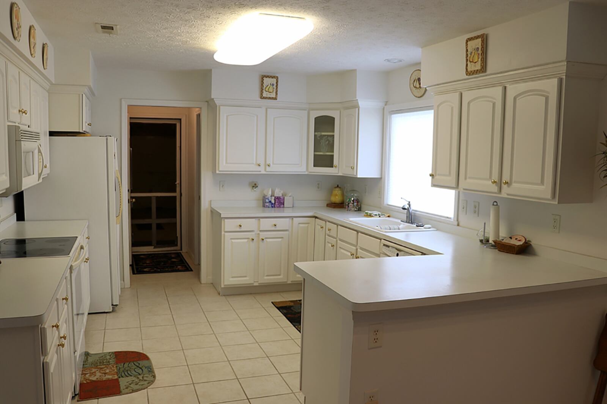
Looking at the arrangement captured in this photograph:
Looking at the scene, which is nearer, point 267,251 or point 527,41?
point 527,41

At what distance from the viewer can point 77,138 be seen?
4.50 metres

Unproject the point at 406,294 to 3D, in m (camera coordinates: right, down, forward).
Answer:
(0.49, 0.44, 2.38)

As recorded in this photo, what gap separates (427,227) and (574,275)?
1.71 metres

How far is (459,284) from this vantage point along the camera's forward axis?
2.58m

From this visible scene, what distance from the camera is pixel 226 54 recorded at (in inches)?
156

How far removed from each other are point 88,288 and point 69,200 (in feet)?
2.65

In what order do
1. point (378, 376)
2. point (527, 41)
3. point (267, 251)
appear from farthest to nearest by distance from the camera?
point (267, 251)
point (527, 41)
point (378, 376)

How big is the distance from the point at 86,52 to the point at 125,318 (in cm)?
243

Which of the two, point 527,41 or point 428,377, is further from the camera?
point 527,41

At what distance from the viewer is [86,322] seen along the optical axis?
440 centimetres

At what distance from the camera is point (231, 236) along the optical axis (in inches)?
210

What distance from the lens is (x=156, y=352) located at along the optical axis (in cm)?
385

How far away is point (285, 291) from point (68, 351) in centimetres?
308

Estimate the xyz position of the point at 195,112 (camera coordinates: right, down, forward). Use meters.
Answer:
(-1.46, -1.21, 6.82)

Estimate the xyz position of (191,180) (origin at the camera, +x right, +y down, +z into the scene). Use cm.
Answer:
(-165, -31, 741)

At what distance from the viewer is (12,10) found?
2715mm

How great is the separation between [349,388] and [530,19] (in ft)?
7.69

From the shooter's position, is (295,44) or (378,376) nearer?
(378,376)

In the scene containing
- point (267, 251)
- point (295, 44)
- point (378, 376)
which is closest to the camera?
point (378, 376)

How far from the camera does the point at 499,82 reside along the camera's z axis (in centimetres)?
326

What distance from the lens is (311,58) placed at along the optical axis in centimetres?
468

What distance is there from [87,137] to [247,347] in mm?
2336
